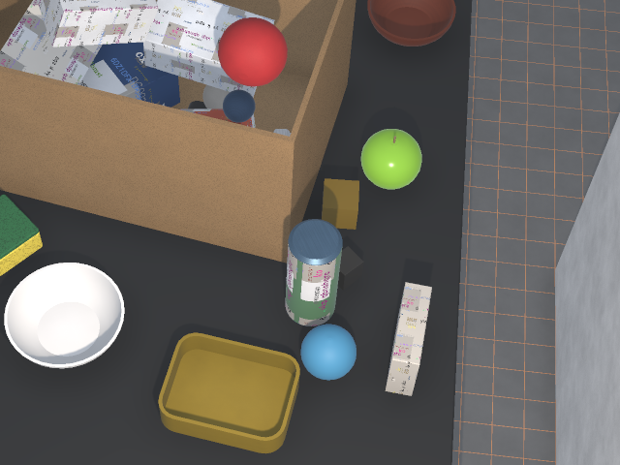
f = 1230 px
> Is it more than 2.9 meters from the camera to the tray at pixel (x=230, y=392)?
No.
> Checking: how far is the ball at pixel (x=238, y=106) from my camera right now? No need to be exact.
~1.3 meters.
> Let me know the depth of point (x=254, y=154). No need to be exact.
~1.2 meters.
> Which of point (x=278, y=225) or point (x=409, y=11) is the shorter distance from the camera?
Point (x=278, y=225).
> How far do you reckon the box at pixel (x=409, y=339) is from point (x=461, y=336)? No need to be exact.
~0.9 meters.
> In this picture, how far from the camera is point (x=403, y=354)? No need to be exact.
~1.2 meters.
> Who's farther from the camera here, point (x=461, y=336) or point (x=152, y=75)?
Point (x=461, y=336).
